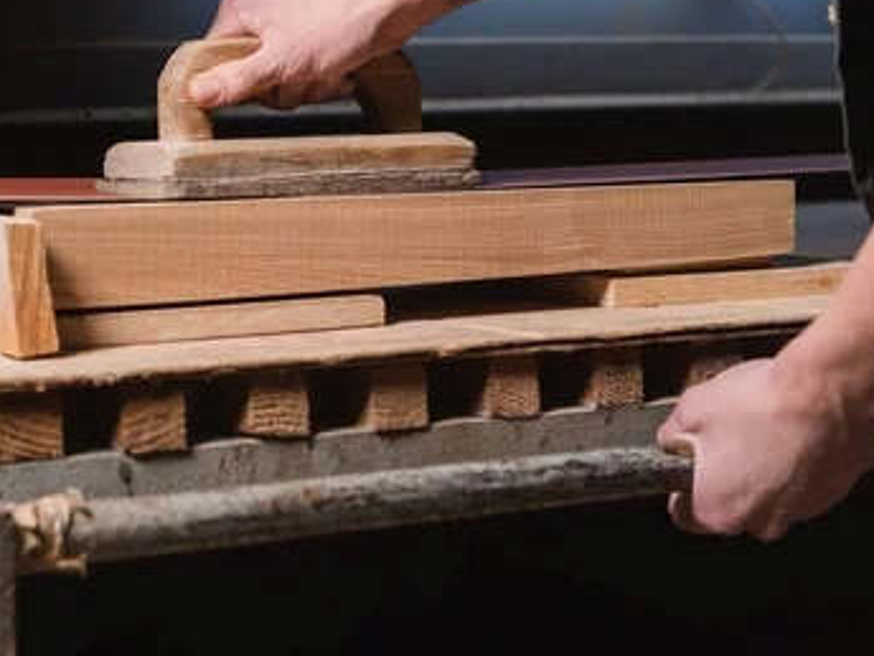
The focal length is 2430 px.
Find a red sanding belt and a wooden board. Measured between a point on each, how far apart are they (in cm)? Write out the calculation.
Red sanding belt: pixel (82, 186), depth ~ 146.4 cm
Wooden board: pixel (397, 242), depth ~ 140.1 cm
Difference across the image ~ 18.6 cm
Depth difference = 146.4 - 140.1 = 6.3 cm
Total distance = sqrt(difference across the image**2 + depth difference**2) = sqrt(18.6**2 + 6.3**2) = 19.6 cm
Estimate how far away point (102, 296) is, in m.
1.328
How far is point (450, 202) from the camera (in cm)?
141.4
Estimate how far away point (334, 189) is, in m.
1.412
